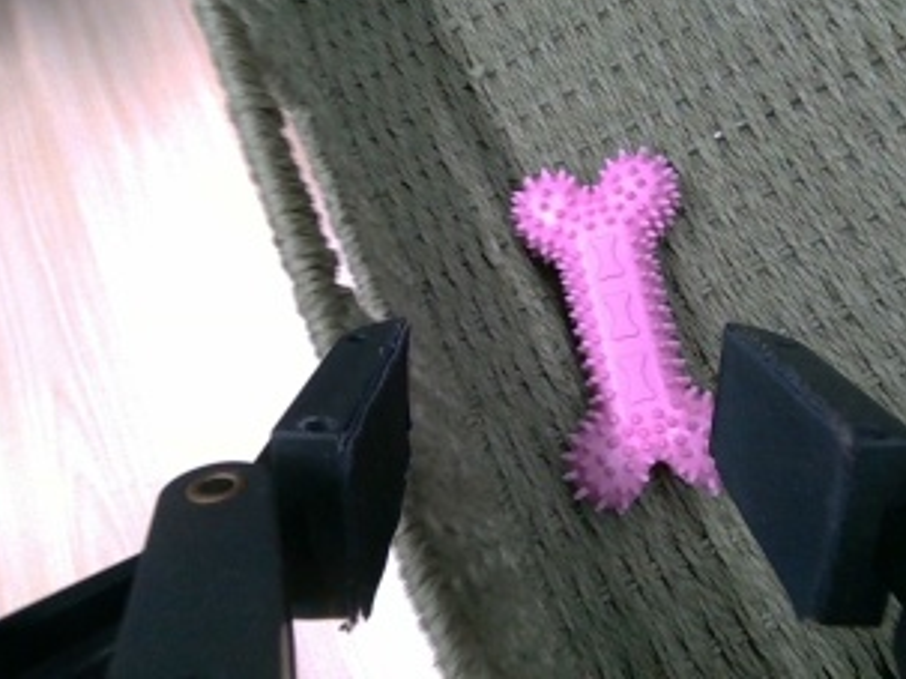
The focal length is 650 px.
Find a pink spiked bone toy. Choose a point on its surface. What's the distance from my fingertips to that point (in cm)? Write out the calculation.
Where the fingertips would meet: at (549, 357), depth ≈ 11.2 cm
Pink spiked bone toy: at (593, 228), depth ≈ 21.6 cm
Ahead = object depth − fingertip depth = 21.6 − 11.2 = 10.4 cm
Right of the fingertips ≈ 2.3 cm
Down from the fingertips ≈ -3.7 cm
Distance = √(ahead² + right² + down²) = √(10.4² + 2.3² + (-3.7)²) = 11.3 cm
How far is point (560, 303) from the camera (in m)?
0.241
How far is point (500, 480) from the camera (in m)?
0.230
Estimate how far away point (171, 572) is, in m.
0.056
